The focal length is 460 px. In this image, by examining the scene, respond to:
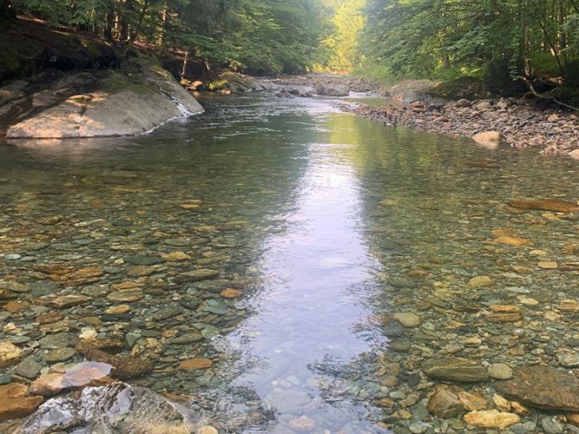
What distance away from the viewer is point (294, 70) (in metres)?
43.2

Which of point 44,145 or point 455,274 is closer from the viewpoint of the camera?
point 455,274

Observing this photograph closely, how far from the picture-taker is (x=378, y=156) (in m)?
8.40

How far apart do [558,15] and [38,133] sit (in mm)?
14964

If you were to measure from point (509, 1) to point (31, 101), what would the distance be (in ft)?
41.6

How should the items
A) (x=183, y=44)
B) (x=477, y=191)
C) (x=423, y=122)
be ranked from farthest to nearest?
(x=183, y=44), (x=423, y=122), (x=477, y=191)

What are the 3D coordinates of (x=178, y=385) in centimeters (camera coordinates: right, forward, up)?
(-51, 212, -78)

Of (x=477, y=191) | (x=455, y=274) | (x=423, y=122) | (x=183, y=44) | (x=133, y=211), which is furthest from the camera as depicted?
(x=183, y=44)

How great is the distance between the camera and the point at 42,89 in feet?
32.5

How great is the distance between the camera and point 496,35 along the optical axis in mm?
14639

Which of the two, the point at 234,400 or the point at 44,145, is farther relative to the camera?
the point at 44,145

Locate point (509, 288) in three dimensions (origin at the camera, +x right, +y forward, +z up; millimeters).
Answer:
(1505, 3150, -489)

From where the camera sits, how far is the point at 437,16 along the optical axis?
17.7 m

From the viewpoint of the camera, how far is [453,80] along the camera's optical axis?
1904cm

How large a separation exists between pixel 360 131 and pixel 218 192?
287 inches

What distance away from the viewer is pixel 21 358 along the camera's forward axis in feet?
7.29

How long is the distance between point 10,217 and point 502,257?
14.2 ft

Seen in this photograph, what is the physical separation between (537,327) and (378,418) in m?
1.28

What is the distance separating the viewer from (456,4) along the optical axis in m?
16.6

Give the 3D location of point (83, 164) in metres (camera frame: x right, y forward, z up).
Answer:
(-3.00, 6.72, 0.77)

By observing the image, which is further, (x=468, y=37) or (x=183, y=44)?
(x=183, y=44)

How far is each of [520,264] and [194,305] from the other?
247 centimetres

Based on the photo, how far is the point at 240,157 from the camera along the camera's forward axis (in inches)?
311
